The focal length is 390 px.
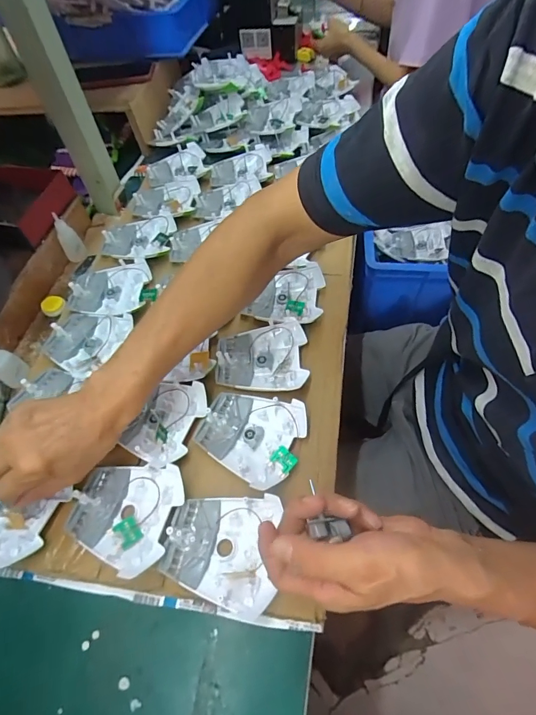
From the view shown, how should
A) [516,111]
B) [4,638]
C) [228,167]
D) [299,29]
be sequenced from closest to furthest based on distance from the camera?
[516,111] → [4,638] → [228,167] → [299,29]

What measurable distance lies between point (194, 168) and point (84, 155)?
18.7 cm

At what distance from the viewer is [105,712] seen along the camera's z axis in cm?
32.7

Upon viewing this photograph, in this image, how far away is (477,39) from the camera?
23.2cm

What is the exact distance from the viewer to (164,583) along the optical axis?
36.5cm

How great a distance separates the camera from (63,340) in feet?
1.697

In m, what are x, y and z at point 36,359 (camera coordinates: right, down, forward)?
(-0.305, 0.003, 0.519)

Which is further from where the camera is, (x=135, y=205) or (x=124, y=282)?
(x=135, y=205)

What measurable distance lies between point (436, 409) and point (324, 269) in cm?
24.3

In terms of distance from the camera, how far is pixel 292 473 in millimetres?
405

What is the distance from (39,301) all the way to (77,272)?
0.077 meters

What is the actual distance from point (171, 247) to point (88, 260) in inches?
5.60

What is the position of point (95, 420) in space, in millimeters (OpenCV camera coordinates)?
(-159, 58, 363)

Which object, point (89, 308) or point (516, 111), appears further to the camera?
point (89, 308)

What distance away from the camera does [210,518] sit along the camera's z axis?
1.276 ft

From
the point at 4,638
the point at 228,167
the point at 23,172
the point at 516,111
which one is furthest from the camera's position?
the point at 228,167

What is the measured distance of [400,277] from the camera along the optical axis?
0.688 metres

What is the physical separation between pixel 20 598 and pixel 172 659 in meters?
0.161

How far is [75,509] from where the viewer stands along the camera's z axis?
40.1 cm

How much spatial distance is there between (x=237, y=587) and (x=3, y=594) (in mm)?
230

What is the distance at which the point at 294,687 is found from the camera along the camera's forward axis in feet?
1.069

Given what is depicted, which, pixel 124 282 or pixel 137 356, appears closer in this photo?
pixel 137 356

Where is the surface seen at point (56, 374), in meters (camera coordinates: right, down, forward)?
(-0.264, 0.021, 0.491)
